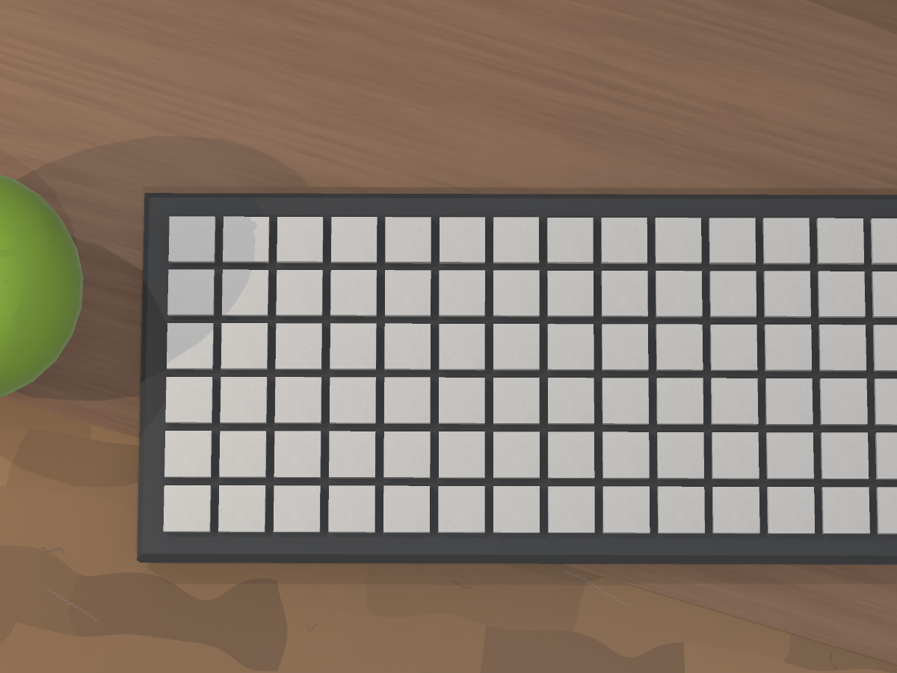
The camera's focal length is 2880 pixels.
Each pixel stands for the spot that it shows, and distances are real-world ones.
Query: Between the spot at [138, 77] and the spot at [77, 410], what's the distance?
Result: 0.123 m
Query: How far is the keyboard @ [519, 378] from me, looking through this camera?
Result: 1.002 m
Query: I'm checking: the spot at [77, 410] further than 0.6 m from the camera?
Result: yep
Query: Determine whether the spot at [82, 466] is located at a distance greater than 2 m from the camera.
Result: nope
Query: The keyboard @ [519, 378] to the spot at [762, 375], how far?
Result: 0.085 m
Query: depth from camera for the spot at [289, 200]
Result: 1.016 m
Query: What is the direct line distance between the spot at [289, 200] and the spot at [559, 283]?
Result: 0.100 m
